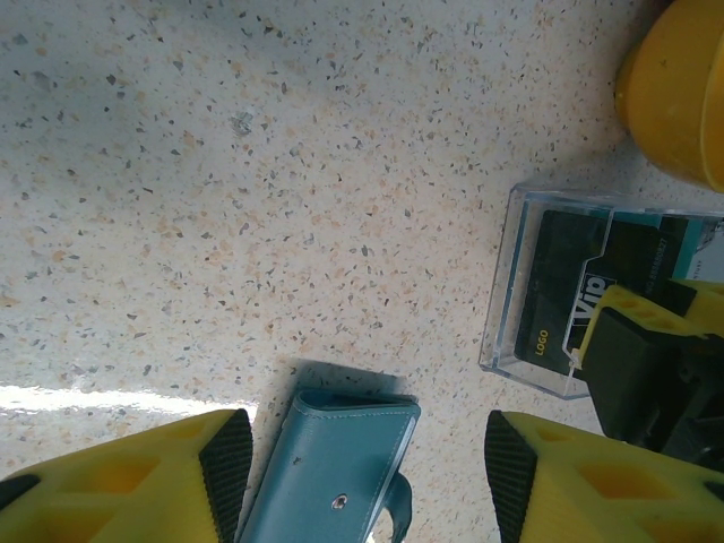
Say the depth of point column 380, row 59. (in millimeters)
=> Estimated at 171mm.
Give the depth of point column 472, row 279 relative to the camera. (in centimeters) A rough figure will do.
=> The depth is 23cm.
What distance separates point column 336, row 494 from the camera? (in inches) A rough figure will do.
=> Somewhere near 8in.
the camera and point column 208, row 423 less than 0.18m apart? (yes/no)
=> yes
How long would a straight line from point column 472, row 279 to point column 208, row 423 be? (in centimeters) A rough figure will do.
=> About 18cm apart.
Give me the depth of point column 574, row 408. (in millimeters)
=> Approximately 334mm.
